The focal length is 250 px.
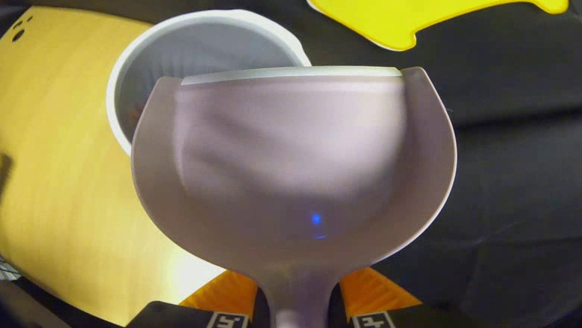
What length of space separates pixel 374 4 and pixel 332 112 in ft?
0.595

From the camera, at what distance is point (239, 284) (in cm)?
10.6

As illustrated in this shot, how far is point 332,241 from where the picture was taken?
14.6 cm

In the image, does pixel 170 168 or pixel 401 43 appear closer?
pixel 170 168

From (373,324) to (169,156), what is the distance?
165mm

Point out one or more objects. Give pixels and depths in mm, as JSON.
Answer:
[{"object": "pale lilac plastic dustpan", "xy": [295, 167], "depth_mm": 166}]

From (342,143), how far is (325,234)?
2.84 inches

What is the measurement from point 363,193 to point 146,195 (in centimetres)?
14.2

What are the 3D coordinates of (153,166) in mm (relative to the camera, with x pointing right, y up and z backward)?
(-92, -3, -142)

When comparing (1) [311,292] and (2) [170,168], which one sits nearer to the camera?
(1) [311,292]

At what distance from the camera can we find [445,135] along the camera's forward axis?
0.136 meters

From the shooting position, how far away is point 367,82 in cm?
16.0

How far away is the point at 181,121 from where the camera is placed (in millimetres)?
165

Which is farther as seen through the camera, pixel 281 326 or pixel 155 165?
pixel 155 165

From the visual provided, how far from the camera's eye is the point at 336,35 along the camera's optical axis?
0.291m

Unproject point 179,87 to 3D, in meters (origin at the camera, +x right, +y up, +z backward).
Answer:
(-0.088, 0.066, -0.164)

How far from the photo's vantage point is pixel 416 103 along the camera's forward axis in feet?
0.515

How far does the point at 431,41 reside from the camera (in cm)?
23.3
